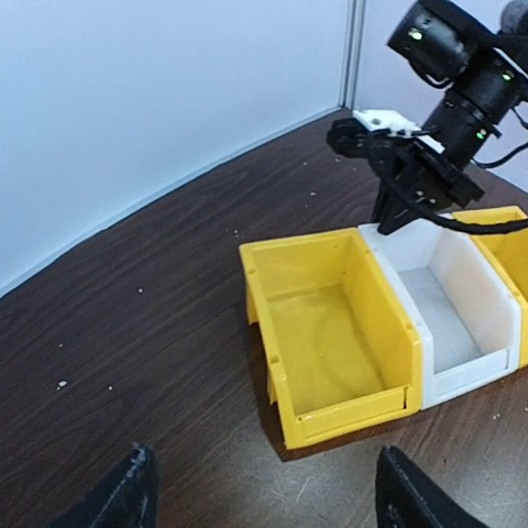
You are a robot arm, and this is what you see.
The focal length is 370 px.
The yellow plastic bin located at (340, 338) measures one hundred twenty millimetres across.
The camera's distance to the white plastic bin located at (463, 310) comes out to three hundred sixty-four millimetres.
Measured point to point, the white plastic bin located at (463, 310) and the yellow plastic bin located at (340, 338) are one hundred forty-three millimetres apart.
